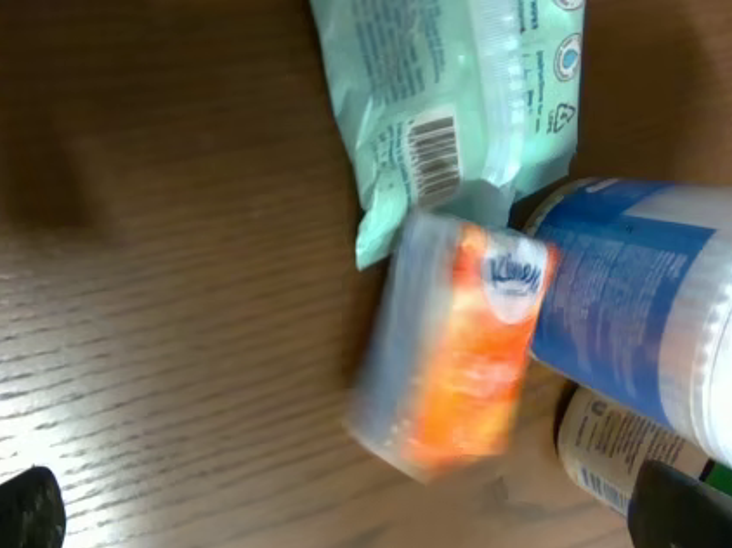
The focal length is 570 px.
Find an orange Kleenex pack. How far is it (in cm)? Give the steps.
Location: (448, 358)
Edge pixels: (416, 475), (483, 227)
Apparent size = sqrt((483 - 416)^2 + (475 - 227)^2) = 257 px
Real size: about 8.1 cm
Distance from the camera = focal length * real size / apparent size = 570 * 8.1 / 257 = 18.0 cm
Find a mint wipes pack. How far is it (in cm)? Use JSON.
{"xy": [451, 70], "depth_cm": 15.1}
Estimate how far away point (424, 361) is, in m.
0.162
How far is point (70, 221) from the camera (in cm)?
14.2
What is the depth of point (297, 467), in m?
0.190
